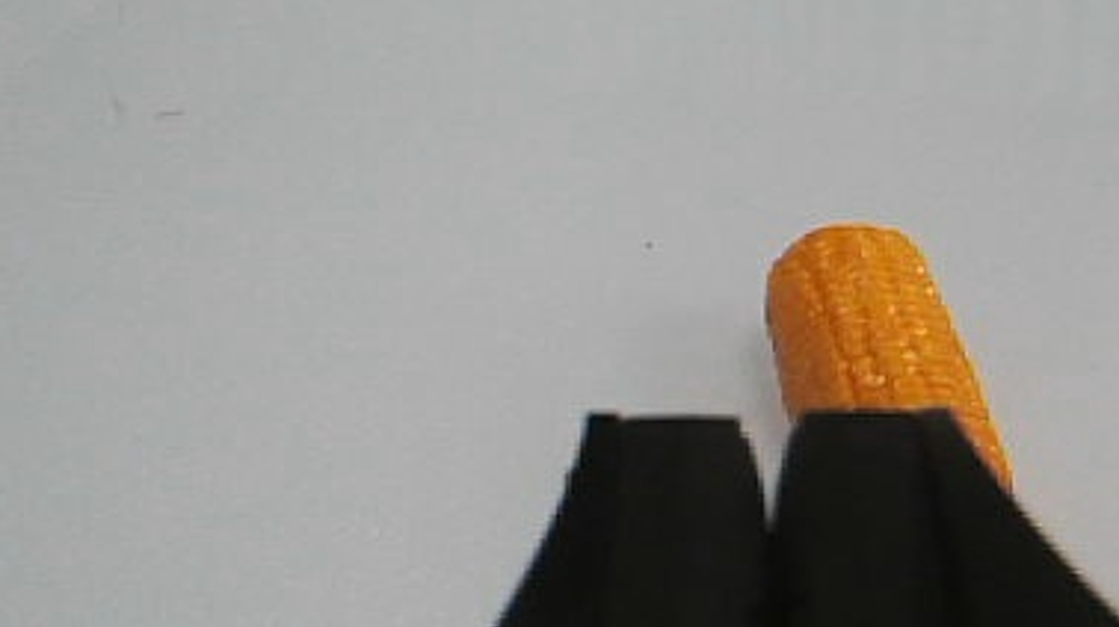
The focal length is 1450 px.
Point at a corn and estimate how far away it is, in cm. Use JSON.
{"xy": [877, 323], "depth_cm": 35.4}
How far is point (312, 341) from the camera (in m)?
0.417
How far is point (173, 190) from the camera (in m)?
0.487
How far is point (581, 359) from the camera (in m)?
0.410
